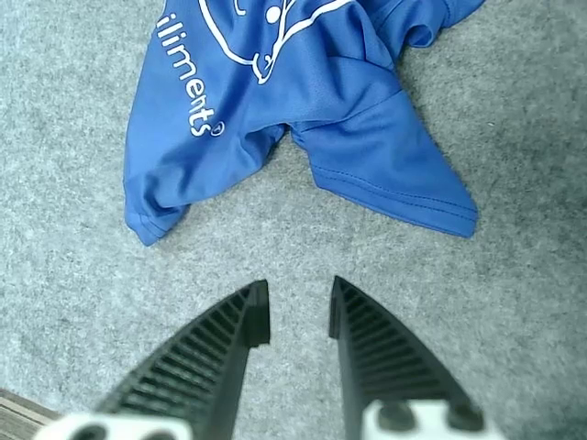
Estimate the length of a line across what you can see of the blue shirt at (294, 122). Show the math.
Real size ≈ 20.6 cm
Edges: (128, 122), (422, 122)
Apparent size = 422 - 128 = 294 px
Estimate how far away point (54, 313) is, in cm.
34.9
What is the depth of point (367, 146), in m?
0.250
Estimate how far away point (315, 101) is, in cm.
23.4
